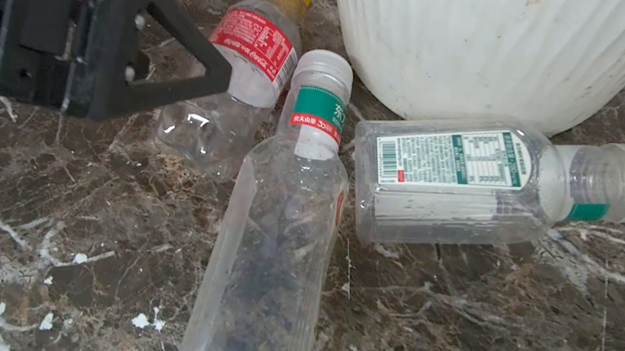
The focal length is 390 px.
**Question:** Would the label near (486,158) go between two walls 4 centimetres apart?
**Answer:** Yes

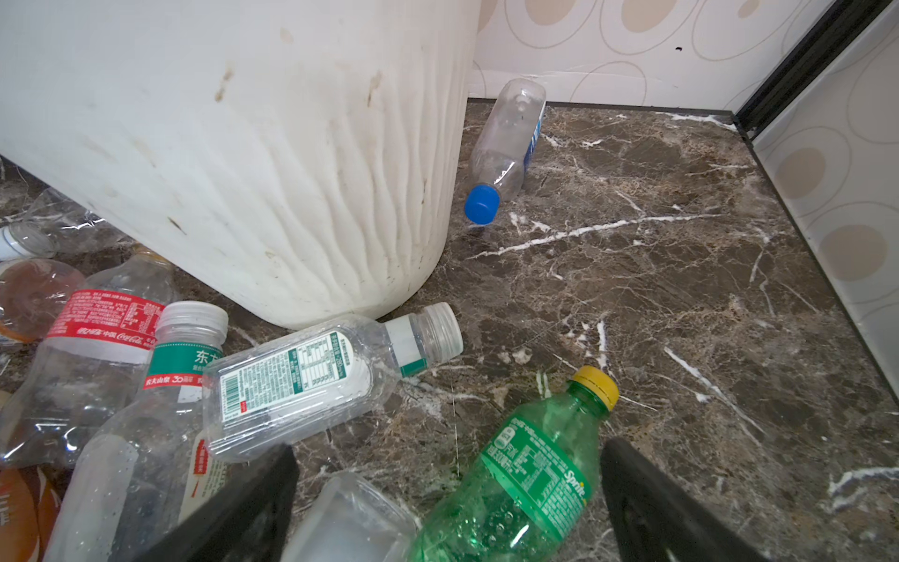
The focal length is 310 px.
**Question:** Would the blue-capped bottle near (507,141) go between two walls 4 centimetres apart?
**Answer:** No

